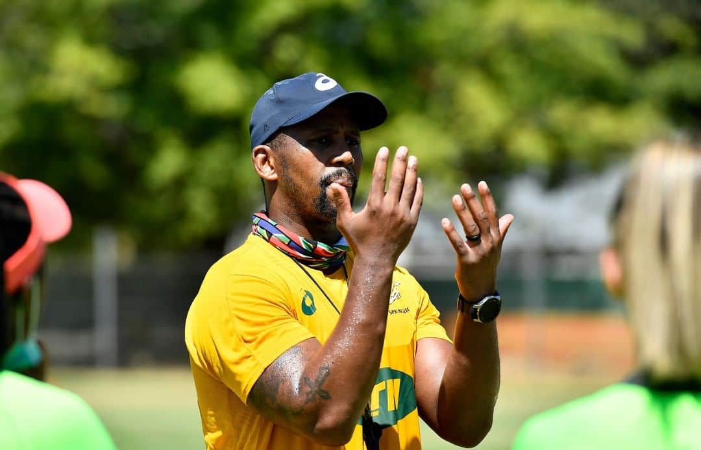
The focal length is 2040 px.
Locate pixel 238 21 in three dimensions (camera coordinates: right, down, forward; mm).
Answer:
(-2337, -4261, 42562)

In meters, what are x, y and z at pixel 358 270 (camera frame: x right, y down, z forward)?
(0.02, 0.13, 5.68)

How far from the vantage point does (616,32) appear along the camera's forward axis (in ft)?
150

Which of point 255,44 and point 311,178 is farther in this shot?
point 255,44

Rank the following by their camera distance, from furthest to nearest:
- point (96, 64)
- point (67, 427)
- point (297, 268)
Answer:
point (96, 64) → point (297, 268) → point (67, 427)

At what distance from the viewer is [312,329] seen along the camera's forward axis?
6.27 m

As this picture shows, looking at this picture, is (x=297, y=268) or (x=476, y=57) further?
(x=476, y=57)

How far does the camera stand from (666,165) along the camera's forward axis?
425 centimetres

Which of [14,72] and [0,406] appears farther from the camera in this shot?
[14,72]

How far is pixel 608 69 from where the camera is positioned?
46.4m

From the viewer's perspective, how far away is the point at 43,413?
520 centimetres

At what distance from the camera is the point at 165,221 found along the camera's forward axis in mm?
46000

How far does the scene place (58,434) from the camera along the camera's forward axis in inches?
203

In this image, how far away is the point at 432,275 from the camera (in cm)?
4587

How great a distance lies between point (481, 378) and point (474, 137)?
38.5m

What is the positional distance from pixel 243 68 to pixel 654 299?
1528 inches

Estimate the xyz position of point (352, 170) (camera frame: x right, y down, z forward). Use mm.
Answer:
(5, -180, 6687)

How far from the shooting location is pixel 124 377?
42.6 meters

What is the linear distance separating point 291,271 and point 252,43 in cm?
3596

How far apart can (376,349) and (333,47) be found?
37.8 meters

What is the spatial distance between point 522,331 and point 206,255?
810 centimetres

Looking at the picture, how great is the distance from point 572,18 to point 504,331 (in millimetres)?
7135

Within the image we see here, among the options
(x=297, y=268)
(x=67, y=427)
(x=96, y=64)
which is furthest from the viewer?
(x=96, y=64)
